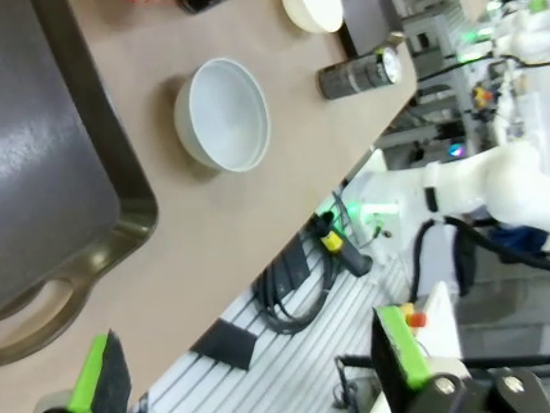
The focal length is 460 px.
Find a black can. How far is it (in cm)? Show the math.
Pixel: (354, 76)
Edge pixels: (354, 60), (364, 90)
Size in pixels = sqrt((364 - 354)^2 + (90 - 60)^2) = 32 px
Physical size: about 4.4 cm
Distance = focal length * physical size / size in pixels = 460 * 4.4 / 32 = 63.3 cm
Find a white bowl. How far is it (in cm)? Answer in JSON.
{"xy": [219, 114], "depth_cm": 48.2}
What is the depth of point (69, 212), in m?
0.377
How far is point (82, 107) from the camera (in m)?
0.385
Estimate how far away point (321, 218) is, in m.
0.838
